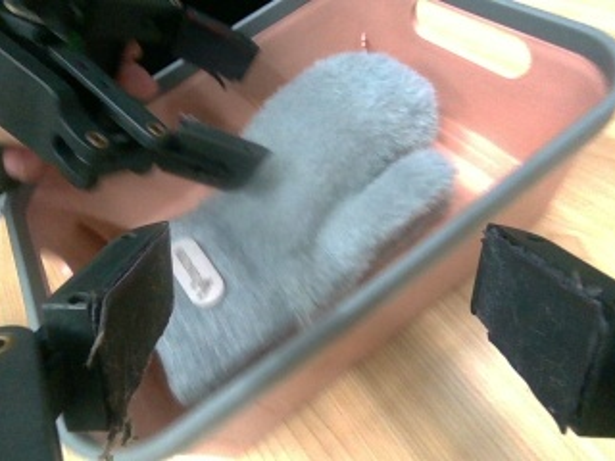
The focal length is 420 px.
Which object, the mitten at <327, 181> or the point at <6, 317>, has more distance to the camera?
the point at <6, 317>
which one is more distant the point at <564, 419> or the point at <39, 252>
the point at <39, 252>
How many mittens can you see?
I can see one mitten.
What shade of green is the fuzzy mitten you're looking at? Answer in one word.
Grey
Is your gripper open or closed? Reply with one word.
Open
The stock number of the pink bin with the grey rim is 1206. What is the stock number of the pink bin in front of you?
It's 1206.
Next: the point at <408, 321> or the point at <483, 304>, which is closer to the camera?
the point at <483, 304>
